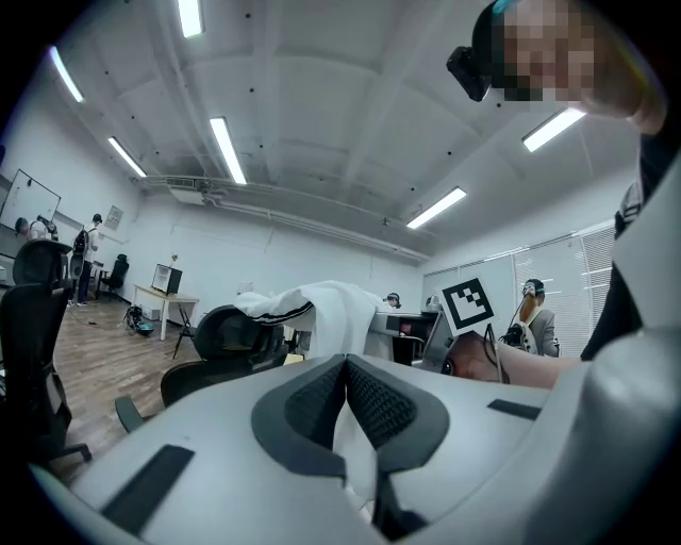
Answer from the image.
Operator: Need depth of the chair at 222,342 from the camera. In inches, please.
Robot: 14.7 in.
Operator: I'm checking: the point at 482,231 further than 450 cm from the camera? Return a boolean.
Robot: False
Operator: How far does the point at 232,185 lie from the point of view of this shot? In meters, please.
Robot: 3.098 m.
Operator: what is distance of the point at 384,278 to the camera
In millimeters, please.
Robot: 4172 mm.
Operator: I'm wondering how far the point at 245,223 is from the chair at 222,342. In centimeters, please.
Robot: 404.9 cm.
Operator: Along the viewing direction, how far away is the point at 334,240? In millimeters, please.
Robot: 4047 mm.
